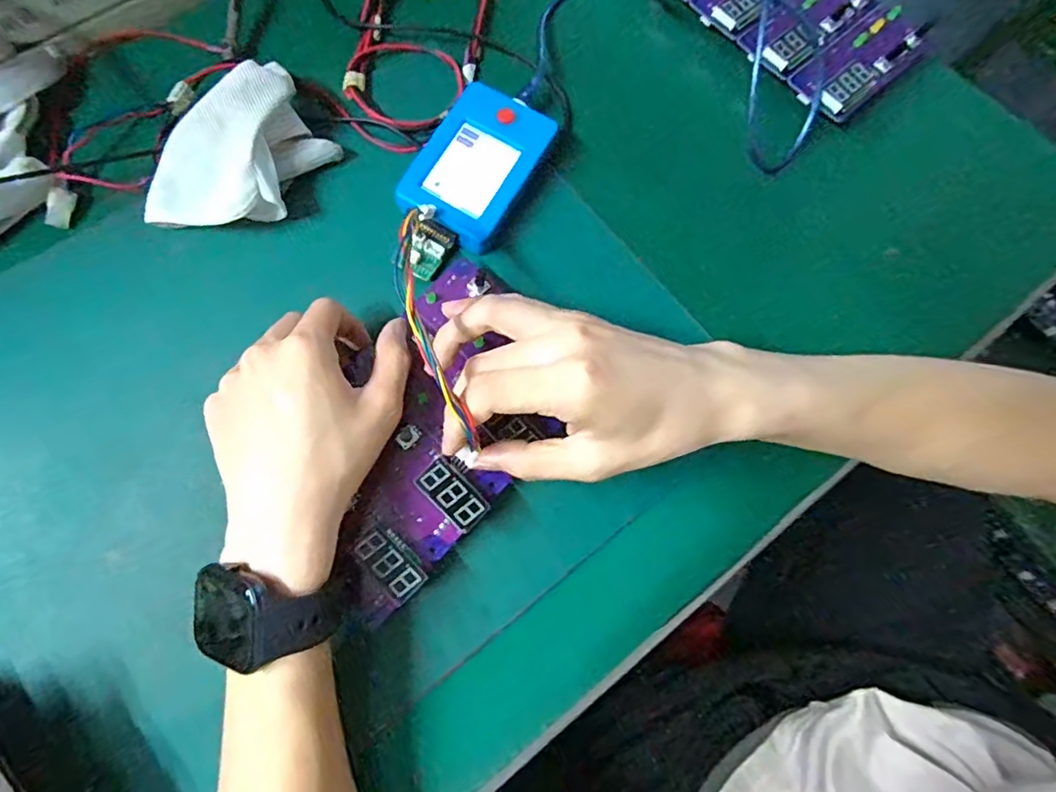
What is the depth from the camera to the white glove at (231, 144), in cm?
35.2
